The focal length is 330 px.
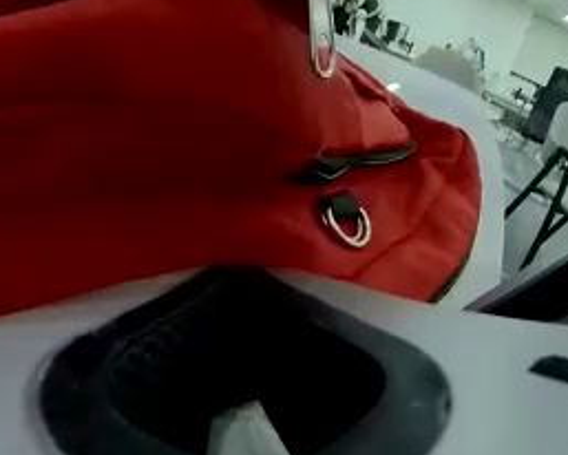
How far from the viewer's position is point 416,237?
0.625 ft

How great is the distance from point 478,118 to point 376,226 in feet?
1.764

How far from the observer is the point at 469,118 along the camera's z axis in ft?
1.802

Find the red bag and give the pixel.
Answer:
[34,135]

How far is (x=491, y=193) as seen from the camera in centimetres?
31.9

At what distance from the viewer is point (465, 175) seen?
256 millimetres

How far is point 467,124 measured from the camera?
507mm

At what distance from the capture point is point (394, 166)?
0.761 feet

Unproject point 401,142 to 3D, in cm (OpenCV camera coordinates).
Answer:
(8.6, -5.8, 23.6)

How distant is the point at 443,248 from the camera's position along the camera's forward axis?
18.9 cm

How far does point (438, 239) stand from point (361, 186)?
0.176 ft

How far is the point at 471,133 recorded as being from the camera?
474 millimetres

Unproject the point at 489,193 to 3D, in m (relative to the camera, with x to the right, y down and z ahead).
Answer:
(0.204, -0.023, 0.320)
